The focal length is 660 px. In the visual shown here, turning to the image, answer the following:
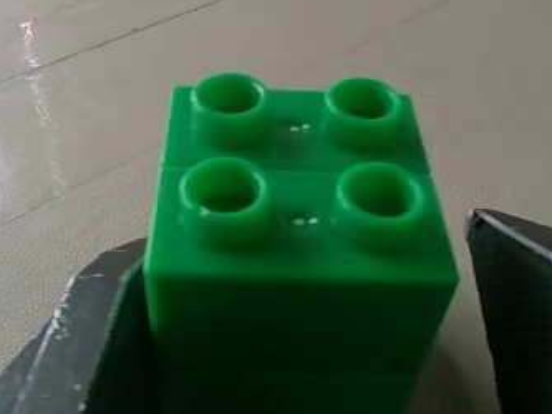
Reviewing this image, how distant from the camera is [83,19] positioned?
169 millimetres

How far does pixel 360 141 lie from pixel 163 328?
34mm

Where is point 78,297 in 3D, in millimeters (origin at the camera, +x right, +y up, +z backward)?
(-22, -10, -74)

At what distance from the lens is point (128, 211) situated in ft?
0.404

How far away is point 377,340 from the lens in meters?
0.078

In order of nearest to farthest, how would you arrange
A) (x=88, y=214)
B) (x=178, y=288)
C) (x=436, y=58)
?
(x=178, y=288), (x=88, y=214), (x=436, y=58)

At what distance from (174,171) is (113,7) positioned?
4.25 inches

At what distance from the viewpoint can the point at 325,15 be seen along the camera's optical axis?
6.72 inches

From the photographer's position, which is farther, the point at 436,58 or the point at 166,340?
the point at 436,58

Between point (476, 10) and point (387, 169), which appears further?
point (476, 10)

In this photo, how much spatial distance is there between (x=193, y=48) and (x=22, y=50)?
0.042 m

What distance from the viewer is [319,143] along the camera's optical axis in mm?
86

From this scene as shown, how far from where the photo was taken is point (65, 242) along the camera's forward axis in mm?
117

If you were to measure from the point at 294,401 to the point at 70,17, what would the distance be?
0.410 feet

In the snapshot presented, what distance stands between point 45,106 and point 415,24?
3.69 inches

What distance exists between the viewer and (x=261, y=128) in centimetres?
8.6

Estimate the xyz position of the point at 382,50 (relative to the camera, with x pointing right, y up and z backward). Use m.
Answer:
(0.026, 0.038, -0.160)

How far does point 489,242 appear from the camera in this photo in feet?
0.305

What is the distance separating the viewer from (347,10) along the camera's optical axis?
0.173 m

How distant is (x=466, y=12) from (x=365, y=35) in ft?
0.102

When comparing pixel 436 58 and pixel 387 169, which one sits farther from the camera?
pixel 436 58

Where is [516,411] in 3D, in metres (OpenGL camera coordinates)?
(0.030, -0.026, -0.082)

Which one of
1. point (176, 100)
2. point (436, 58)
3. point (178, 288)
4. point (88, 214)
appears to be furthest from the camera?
point (436, 58)
